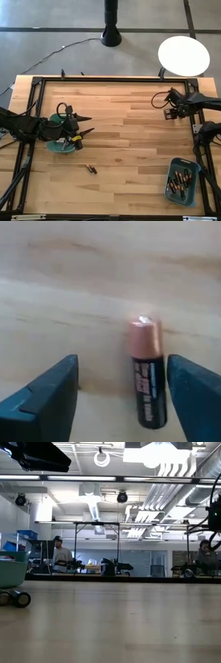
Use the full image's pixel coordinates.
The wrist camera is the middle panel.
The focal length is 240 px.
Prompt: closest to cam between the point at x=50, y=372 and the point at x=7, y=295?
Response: point at x=50, y=372

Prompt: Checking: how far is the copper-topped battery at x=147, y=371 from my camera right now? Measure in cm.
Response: 11.2

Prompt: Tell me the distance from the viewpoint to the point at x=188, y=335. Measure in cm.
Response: 12.2

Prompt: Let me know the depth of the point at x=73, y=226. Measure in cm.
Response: 10.6

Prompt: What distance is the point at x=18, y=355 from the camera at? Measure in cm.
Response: 11.2

